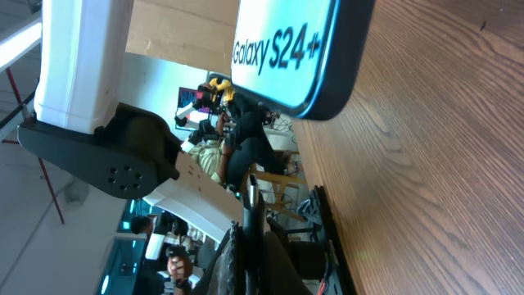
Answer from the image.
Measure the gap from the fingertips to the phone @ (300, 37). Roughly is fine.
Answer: Roughly 7 cm.
